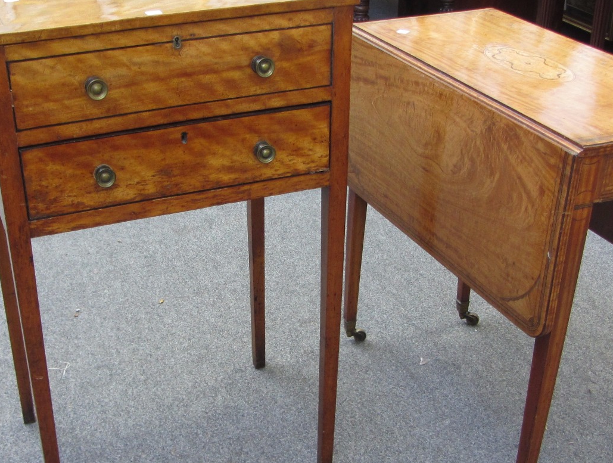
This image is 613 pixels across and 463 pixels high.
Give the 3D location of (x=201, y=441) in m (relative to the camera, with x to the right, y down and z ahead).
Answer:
(-0.21, 0.43, 1.78)

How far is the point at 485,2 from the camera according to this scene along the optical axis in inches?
145

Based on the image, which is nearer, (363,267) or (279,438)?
(279,438)

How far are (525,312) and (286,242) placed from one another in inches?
45.4

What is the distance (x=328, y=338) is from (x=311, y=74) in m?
0.49

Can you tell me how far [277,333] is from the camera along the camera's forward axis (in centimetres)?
211

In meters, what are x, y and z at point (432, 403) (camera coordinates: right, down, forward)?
(0.28, 0.38, 1.89)

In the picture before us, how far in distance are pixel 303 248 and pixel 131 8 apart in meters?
1.29

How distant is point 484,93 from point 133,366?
3.35 feet

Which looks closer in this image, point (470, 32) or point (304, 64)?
point (304, 64)

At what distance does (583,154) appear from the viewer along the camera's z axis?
1.27 meters

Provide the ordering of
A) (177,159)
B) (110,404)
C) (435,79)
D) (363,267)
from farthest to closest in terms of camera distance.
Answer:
(363,267) > (110,404) > (435,79) > (177,159)

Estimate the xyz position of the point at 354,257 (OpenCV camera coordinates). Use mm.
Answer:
(113, 60, 2019)

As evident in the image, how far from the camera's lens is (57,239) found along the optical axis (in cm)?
247

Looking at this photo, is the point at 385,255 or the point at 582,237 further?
the point at 385,255

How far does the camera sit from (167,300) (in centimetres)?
222

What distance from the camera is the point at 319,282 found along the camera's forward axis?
231cm

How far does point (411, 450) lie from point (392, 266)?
73 cm

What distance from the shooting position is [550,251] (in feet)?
4.46

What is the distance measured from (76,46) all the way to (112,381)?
0.95 metres

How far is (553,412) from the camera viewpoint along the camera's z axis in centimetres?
187

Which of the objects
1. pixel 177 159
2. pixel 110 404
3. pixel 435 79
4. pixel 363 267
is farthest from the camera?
pixel 363 267

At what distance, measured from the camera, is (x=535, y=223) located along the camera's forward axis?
4.56 ft
